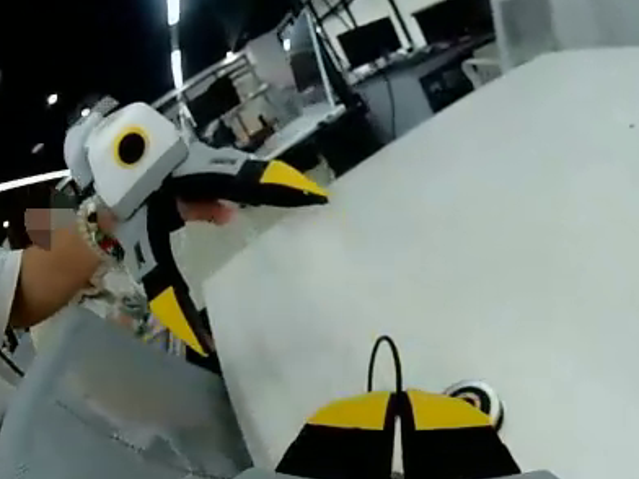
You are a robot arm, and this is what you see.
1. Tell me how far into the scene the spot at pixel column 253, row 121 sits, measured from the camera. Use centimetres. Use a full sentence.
From the viewpoint of this photo, the spot at pixel column 253, row 121 is 449.8 cm away.
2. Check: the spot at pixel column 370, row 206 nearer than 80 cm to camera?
yes
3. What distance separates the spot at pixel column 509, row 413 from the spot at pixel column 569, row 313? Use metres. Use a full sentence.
A string stretched from the spot at pixel column 509, row 413 to the spot at pixel column 569, row 313 would measure 0.087 m.
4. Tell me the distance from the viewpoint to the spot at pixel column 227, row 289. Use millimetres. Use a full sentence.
The distance from the camera to the spot at pixel column 227, row 289 is 544 mm.
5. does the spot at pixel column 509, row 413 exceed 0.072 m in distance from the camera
yes
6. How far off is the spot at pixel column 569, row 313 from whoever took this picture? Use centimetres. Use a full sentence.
The spot at pixel column 569, row 313 has a depth from the camera of 19.4 cm.
